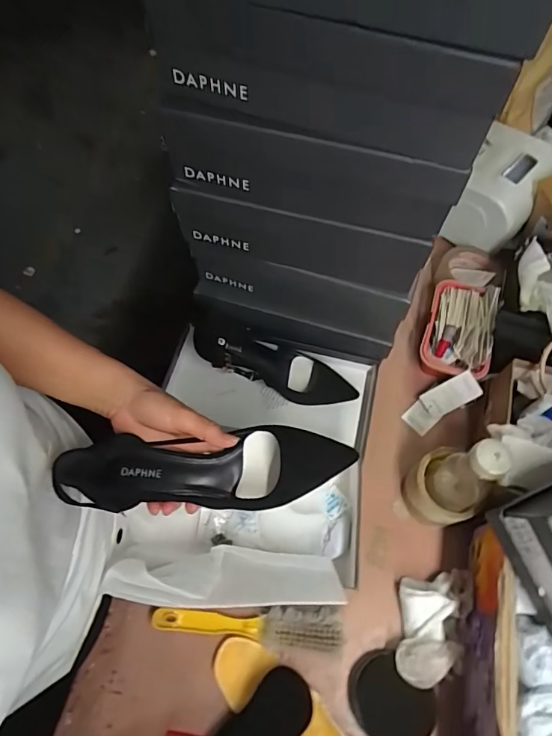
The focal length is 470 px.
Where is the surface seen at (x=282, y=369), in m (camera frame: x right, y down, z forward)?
(0.010, 0.003, 0.703)

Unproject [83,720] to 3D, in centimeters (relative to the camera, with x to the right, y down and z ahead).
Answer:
(-22.0, 40.3, 53.7)

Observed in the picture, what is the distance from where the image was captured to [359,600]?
59.9 cm

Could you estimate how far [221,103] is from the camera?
0.437 meters

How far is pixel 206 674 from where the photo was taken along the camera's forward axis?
1.814ft

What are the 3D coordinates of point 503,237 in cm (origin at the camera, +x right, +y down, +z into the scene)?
(38.6, -22.1, 79.6)

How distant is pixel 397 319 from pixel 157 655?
0.511 meters

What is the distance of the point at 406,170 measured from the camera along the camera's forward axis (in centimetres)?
43.1

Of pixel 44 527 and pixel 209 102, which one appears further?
pixel 209 102

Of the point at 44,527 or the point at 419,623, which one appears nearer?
the point at 44,527

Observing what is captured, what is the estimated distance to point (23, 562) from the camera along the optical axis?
299 millimetres

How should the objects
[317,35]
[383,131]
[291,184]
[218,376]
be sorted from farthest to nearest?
[218,376]
[291,184]
[383,131]
[317,35]

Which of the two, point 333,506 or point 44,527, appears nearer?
point 44,527

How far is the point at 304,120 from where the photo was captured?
421mm

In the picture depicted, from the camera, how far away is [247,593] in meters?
0.481

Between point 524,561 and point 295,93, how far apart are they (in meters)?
0.476

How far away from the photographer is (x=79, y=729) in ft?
1.747

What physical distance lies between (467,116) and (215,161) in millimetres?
240

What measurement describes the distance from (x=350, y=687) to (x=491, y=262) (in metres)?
0.670

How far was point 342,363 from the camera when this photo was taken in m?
0.733

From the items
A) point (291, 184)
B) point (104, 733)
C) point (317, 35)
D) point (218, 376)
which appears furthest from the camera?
point (218, 376)

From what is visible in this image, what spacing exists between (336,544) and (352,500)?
60 millimetres

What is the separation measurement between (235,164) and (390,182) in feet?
0.511
